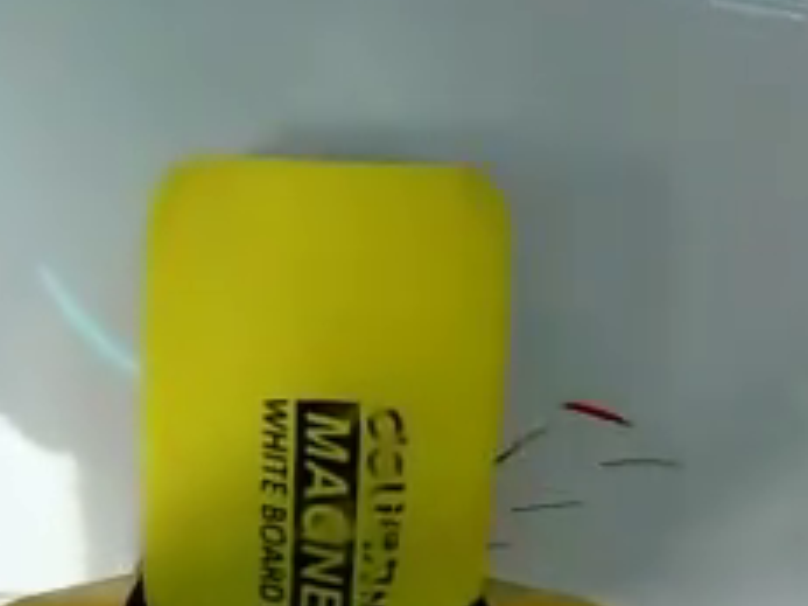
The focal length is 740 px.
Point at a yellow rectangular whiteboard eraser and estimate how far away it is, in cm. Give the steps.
Pixel: (330, 303)
Edge pixels: (144, 498), (487, 512)
Size in pixels = √((487 - 144)² + (512 - 498)²) = 343 px
Actual size ≈ 4.3 cm
Distance from the camera = focal length × actual size / size in pixels = 740 × 4.3 / 343 = 9.3 cm
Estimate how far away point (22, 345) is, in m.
0.123
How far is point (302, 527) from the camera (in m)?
0.087
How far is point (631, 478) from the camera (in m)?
0.121
